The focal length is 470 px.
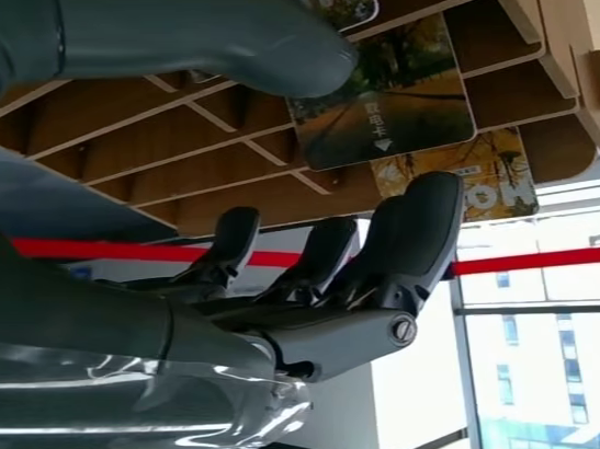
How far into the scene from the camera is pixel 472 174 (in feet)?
0.547

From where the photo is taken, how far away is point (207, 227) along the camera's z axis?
0.235m

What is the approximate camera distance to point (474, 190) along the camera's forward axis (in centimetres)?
16.7

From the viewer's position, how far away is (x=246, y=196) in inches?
8.71

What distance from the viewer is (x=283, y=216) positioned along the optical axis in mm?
210

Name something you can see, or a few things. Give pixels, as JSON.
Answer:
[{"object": "rack", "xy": [529, 92]}, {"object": "leafy card", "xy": [393, 103]}]
